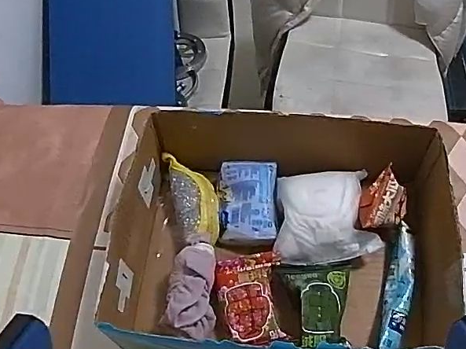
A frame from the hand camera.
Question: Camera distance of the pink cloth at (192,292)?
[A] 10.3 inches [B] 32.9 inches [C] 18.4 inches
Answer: C

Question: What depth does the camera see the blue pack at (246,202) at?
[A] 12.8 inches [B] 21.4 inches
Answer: B

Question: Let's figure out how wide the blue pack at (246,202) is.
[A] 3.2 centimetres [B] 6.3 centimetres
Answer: B

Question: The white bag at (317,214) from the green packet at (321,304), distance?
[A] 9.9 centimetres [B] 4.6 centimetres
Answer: A

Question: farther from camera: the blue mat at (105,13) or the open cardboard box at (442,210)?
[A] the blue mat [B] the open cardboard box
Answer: A

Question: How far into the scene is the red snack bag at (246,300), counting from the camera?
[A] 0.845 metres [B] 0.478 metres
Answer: B

